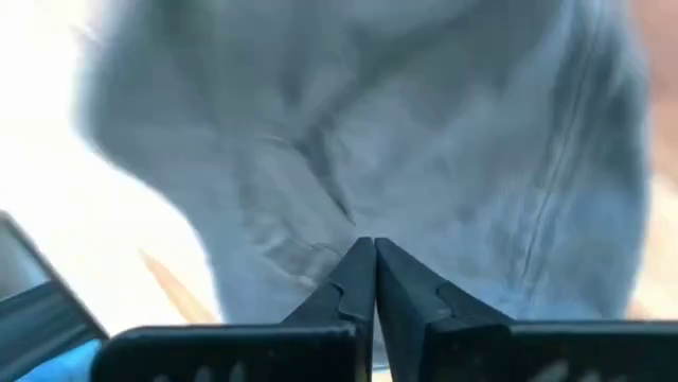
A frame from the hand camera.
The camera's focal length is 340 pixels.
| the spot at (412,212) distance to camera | 5.8 in |
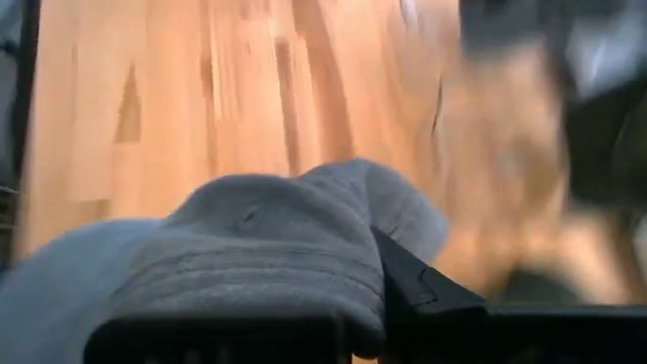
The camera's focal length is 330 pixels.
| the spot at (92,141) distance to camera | 16.2 in |
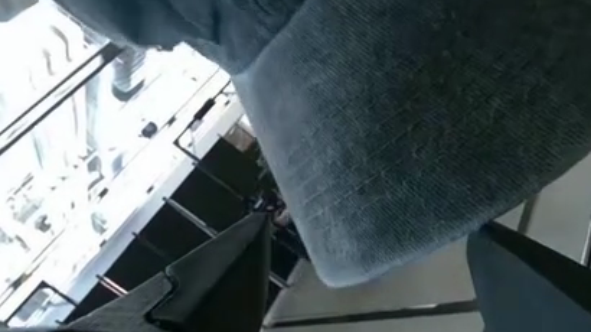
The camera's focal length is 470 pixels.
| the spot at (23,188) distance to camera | 145.4 in |
